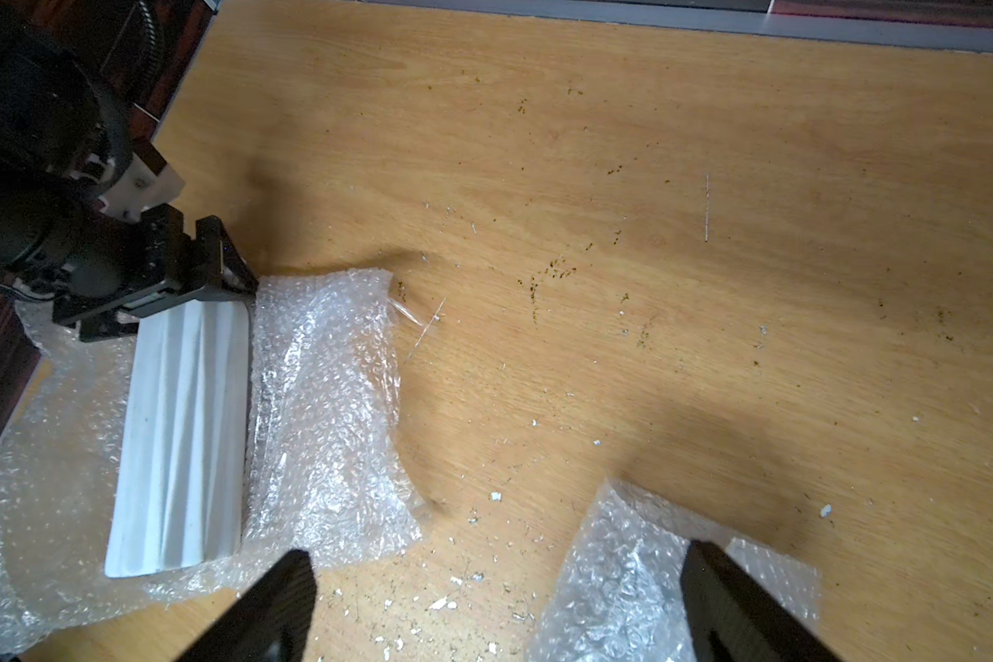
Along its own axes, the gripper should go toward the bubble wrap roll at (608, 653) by 5.4 centimeters to the right and 12.2 centimeters down.
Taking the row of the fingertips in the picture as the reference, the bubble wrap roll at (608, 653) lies below it.
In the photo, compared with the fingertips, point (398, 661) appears lower.
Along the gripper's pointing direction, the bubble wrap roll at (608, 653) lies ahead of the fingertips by 5.0 centimeters.
